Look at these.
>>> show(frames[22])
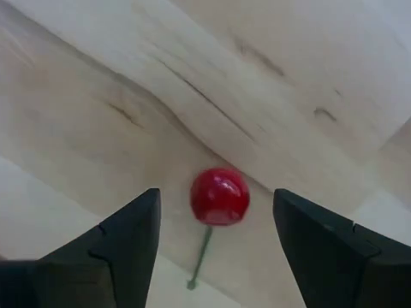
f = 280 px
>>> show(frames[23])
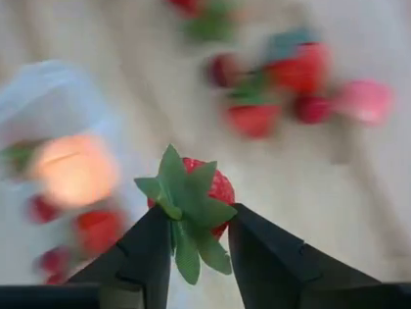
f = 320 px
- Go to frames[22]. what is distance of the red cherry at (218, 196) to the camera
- 10.7 centimetres
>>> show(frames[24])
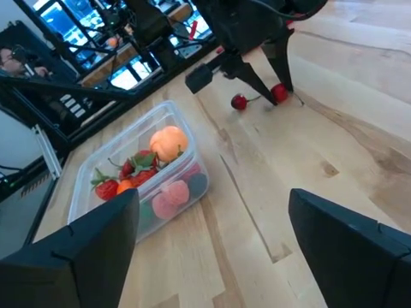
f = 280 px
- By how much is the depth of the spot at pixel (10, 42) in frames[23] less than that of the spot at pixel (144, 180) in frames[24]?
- 8.8 centimetres
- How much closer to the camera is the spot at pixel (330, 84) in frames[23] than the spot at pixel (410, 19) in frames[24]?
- 13.8 centimetres
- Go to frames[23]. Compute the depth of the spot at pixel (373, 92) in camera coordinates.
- 19.0 centimetres
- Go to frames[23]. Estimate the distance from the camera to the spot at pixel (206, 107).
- 22.4 centimetres
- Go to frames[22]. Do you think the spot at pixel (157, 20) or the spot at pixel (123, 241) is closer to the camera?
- the spot at pixel (123, 241)
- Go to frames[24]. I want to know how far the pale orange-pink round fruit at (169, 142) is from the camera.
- 36.9 centimetres
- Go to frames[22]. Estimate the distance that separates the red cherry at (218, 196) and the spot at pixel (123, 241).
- 4.9 centimetres
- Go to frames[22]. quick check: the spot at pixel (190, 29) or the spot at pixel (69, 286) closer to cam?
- the spot at pixel (69, 286)
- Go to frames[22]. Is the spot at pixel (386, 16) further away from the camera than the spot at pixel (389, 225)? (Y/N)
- N
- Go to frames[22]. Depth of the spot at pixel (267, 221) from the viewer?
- 12.9 centimetres
